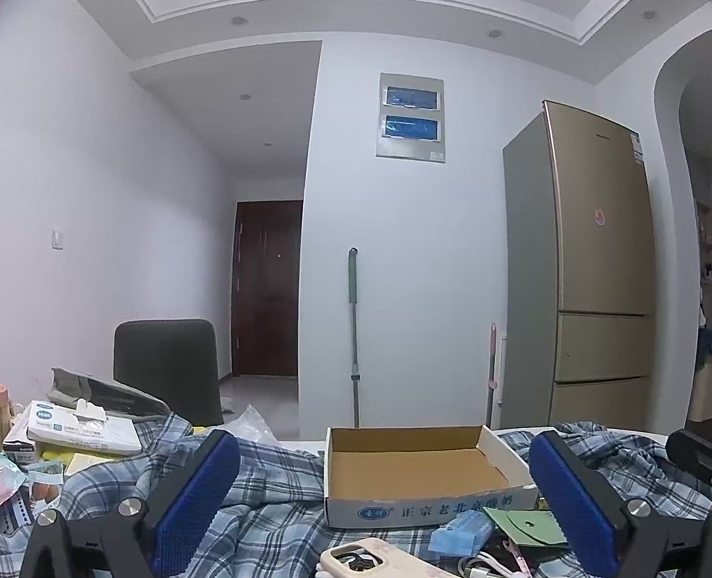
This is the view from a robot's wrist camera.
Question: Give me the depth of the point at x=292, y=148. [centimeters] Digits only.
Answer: 332.9

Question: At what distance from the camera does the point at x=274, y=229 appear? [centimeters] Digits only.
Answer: 421.0

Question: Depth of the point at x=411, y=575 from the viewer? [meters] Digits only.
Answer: 0.199

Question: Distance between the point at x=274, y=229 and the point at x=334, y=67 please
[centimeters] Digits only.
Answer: 281.1

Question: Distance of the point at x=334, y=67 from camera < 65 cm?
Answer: no

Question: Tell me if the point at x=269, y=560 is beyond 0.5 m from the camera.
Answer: no

